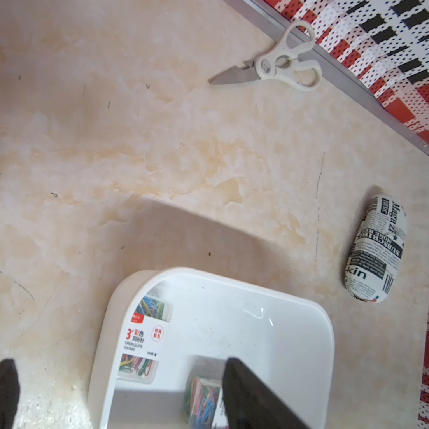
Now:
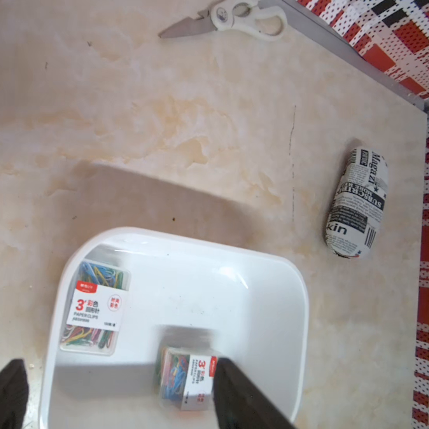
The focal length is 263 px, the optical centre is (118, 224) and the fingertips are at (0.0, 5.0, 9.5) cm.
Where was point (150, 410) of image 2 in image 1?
out of view
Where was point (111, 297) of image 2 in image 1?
[154, 328]
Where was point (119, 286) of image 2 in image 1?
[161, 317]
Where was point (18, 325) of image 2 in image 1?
[65, 346]
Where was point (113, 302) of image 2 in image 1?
[156, 333]
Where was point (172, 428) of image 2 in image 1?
out of view
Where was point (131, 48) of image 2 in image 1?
[183, 92]
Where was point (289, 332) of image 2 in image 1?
[313, 371]
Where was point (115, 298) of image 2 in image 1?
[158, 329]
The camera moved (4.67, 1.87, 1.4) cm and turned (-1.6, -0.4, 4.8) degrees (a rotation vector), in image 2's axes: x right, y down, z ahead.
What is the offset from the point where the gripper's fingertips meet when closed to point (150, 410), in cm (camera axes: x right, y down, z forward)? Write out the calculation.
In image 1: out of view, so can't triangulate
Depth ≈ 24.4 cm
Right of the camera ≈ 2.9 cm
Down from the camera ≈ 16.2 cm
Offset = (right, down, depth) - fingertips = (2.9, 16.2, 24.4) - (0.0, 5.0, 9.5) = (2.9, 11.2, 14.9) cm
Would closing now pinch that exact spot? no
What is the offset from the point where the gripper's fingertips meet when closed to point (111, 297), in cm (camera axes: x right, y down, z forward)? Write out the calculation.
In image 1: (154, 328)
Lens distortion: small
Corrected for the turn = (154, 328) rotated by (1.6, 0.4, -4.8) degrees = (164, 316)
Disparity in x = 164 - 111 = 53 px
Pixels from centre = 164 - 118 = 46 px
Depth = (focal length · move right - pixels from centre · move ahead) / disparity = (263 · 4.67 - 46 · 1.4) / 53 = (1228.21 - 64.4) / 53 = 1163.81 / 53 = 22.0 cm
Right of the camera ≈ -0.6 cm
Down from the camera ≈ 5.8 cm
Offset = (right, down, depth) - fingertips = (-0.6, 5.8, 22.0) - (0.0, 5.0, 9.5) = (-0.6, 0.8, 12.5) cm
Would closing now pinch that exact spot? no
